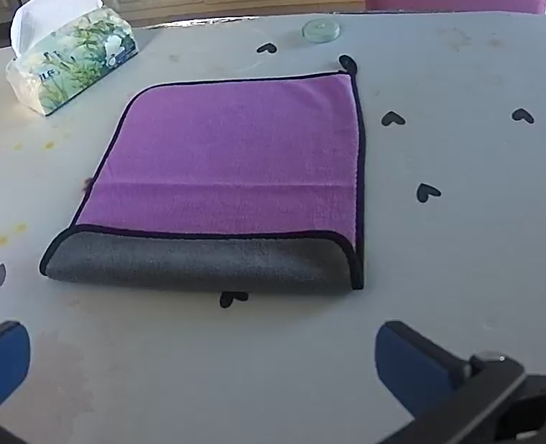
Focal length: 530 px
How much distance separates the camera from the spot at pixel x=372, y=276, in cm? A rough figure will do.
The depth is 45 cm.
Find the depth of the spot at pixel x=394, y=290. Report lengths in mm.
About 439 mm.
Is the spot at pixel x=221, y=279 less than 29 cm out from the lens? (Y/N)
N
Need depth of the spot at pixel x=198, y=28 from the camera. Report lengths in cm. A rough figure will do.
I'd estimate 76 cm.
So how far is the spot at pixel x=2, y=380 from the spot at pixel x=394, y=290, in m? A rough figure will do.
roughly 0.37 m
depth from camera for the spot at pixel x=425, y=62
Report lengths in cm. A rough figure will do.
It's 64 cm away.
